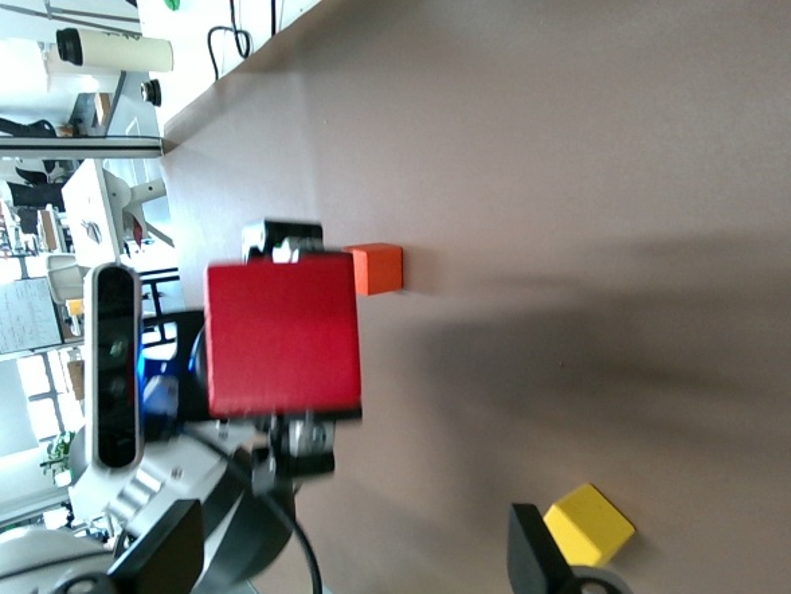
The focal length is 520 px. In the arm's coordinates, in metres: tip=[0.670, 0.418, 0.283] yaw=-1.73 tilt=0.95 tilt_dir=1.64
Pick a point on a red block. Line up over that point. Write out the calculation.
Red block: at (282, 339)
Going straight down, the gripper lands at: (735, 337)
Error right in the picture ≈ -0.055 m
Error up in the picture ≈ 0.043 m
Picture right, in the arm's axes = (cos(yaw), sin(yaw)) = (cos(-1.73), sin(-1.73)) = (-0.159, -0.987)
Picture up, in the arm's axes = (-sin(yaw), cos(yaw)) = (0.987, -0.159)
Move = error right × picture right + error up × picture up = -0.055 × (-0.159, -0.987) + 0.043 × (0.987, -0.159) = (0.051, 0.047) m
Target = tip + move = (0.670, 0.418) + (0.051, 0.047) = (0.721, 0.465) m
Distance to move = √(0.051² + 0.047²) = 0.069 m
Already lined up (within 0.02 m)? 0.069 ≥ 0.02, so no
